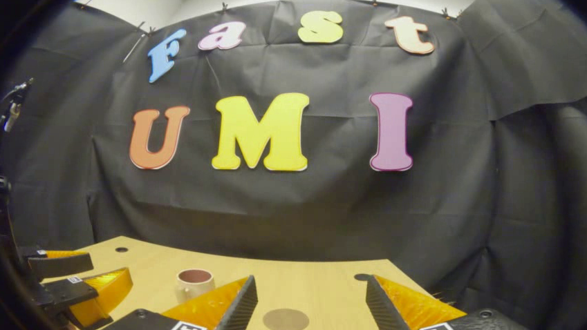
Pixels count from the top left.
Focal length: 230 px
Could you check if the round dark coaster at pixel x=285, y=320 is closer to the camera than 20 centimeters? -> No.
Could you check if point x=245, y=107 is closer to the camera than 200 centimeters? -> Yes.
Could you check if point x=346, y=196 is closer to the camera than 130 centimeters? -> Yes.
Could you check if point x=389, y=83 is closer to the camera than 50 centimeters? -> No.
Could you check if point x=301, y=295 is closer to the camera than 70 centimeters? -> Yes.
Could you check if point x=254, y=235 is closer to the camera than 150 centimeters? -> Yes.
